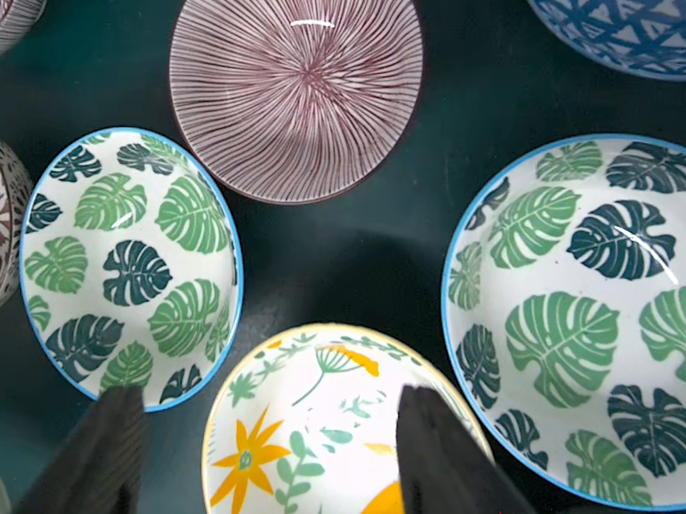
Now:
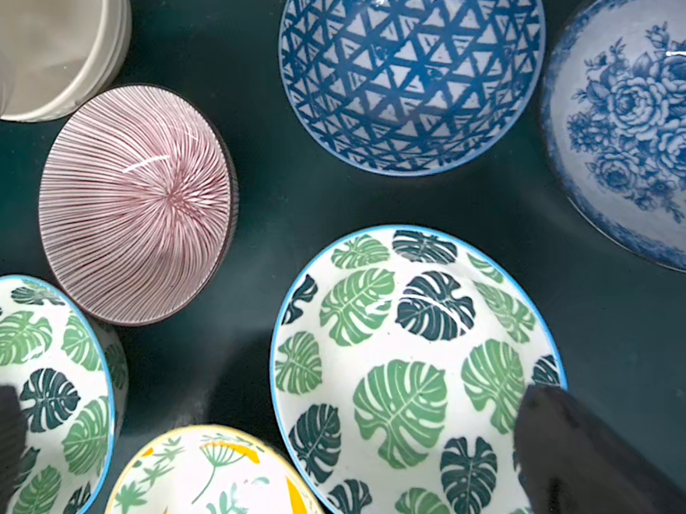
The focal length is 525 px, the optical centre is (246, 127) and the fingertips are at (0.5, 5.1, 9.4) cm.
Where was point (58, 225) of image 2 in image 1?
[186, 80]
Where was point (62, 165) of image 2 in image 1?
[200, 12]
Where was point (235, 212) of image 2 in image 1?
[415, 95]
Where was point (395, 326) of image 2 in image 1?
[565, 256]
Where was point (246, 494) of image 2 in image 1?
[357, 405]
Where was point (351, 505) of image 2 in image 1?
[519, 437]
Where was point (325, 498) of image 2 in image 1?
[492, 425]
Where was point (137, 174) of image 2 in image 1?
[271, 42]
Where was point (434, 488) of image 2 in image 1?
[606, 434]
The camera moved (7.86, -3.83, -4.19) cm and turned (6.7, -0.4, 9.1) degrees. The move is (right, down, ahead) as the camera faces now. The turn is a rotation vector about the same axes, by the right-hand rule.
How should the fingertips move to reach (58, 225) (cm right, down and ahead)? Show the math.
Same point in image 1: (186, 80)
Lens distortion: small
Corrected for the turn = (186, 80) rotated by (-6.7, 0.4, -9.1) degrees = (188, 151)
Shift in x = 188 - 58 = 130 px
Pixels from centre = 188 - 246 = -58 px
Depth = (focal length · move right - pixels from centre · move ahead) / shift = (525 · 7.86 - (-58) · (-4.19)) / 130 = (4126.5 - 243.02) / 130 = 3883.48 / 130 = 29.9 cm
Right of the camera ≈ -10.7 cm
Down from the camera ≈ 5.2 cm
Offset = (right, down, depth) - fingertips = (-10.7, 5.2, 29.9) - (0.5, 5.1, 9.4) = (-11.2, 0.1, 20.5) cm
Between the fingers? no
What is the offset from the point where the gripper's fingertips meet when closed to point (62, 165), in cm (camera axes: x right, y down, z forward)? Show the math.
Same point in image 1: (200, 12)
Lens distortion: small
Corrected for the turn = (200, 12) rotated by (-6.7, 0.4, -9.1) degrees = (192, 83)
Shift in x = 192 - 62 = 130 px
Pixels from centre = 192 - 246 = -54 px
Depth = (focal length · move right - pixels from centre · move ahead) / shift = (525 · 7.86 - (-54) · (-4.19)) / 130 = (4126.5 - 226.26) / 130 = 3900.24 / 130 = 30.0 cm
Right of the camera ≈ -10.5 cm
Down from the camera ≈ 2.0 cm
Offset = (right, down, depth) - fingertips = (-10.5, 2.0, 30.0) - (0.5, 5.1, 9.4) = (-11.0, -3.1, 20.6) cm
Between the fingers? no
